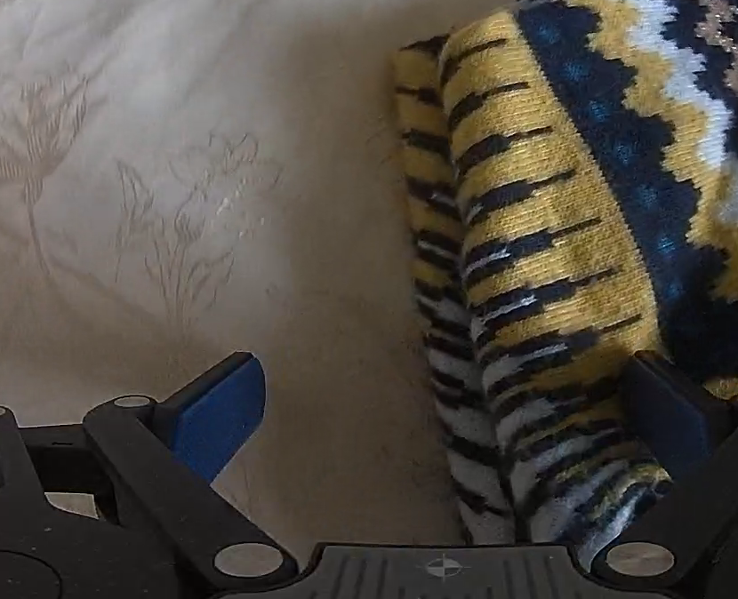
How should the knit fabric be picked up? Pinch a fold gently and lift slowly.
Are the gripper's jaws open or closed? The gripper is open.
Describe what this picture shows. A black gripper with blue finger pads is above a pale cloth with a faint floral pattern, with a folded, colourful patterned knit fabric lying on the right.
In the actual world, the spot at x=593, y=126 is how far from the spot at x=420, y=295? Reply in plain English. From the spot at x=593, y=126 to the spot at x=420, y=295 it is 6.5 centimeters.
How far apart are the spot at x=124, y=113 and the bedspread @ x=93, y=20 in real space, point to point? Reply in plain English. The real-world distance between the spot at x=124, y=113 and the bedspread @ x=93, y=20 is approximately 4.3 centimeters.
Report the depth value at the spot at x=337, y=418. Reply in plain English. The distance between the lens and the spot at x=337, y=418 is 16.7 centimeters.
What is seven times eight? Seven times eight is fifty-six.
